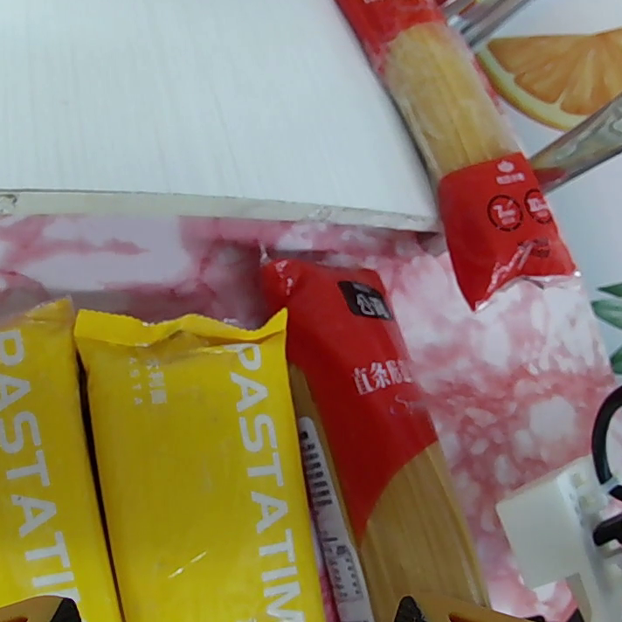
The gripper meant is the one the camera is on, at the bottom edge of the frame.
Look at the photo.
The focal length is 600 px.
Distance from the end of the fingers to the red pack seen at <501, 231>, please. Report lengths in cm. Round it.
27 cm
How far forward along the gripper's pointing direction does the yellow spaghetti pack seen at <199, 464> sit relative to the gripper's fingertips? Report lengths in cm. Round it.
10 cm
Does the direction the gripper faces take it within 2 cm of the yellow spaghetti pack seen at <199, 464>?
No
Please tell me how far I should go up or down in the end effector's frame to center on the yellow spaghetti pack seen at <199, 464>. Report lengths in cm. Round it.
5 cm down
